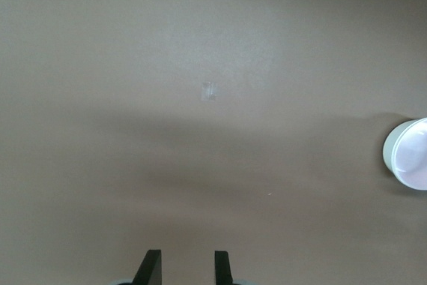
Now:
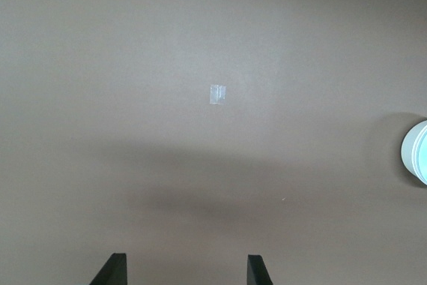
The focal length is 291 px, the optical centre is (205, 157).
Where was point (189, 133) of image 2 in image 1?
[180, 128]
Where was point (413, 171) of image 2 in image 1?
[391, 168]
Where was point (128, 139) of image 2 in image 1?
[121, 133]
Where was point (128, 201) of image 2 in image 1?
[121, 191]
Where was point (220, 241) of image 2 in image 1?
[209, 230]
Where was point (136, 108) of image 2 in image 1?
[129, 102]
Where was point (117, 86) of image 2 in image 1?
[111, 80]
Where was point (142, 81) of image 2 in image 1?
[135, 76]
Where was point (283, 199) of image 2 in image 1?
[270, 193]
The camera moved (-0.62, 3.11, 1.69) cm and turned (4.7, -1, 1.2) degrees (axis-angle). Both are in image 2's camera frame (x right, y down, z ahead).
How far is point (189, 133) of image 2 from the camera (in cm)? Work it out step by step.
In image 1: (180, 128)
Lens distortion: small
Corrected for the turn = (180, 128) rotated by (-4.7, 1, -1.2) degrees = (185, 152)
Shift in y = 152 - 133 = 19 px
Pixels from centre = 152 - 157 = -5 px
Depth = (focal length · move down - pixels from centre · move ahead) / shift = (291 · 3.11 - (-5) · 1.69) / 19 = (905.01 - (-8.45)) / 19 = 913.46 / 19 = 48.1 cm
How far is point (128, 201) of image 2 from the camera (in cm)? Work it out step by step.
In image 1: (121, 191)
Lens distortion: small
Corrected for the turn = (121, 191) rotated by (-4.7, 1, -1.2) degrees = (126, 217)
Shift in y = 217 - 201 = 16 px
Pixels from centre = 217 - 157 = 60 px
Depth = (focal length · move down - pixels from centre · move ahead) / shift = (291 · 3.11 - 60 · 1.69) / 16 = (905.01 - 101.4) / 16 = 803.61 / 16 = 50.2 cm
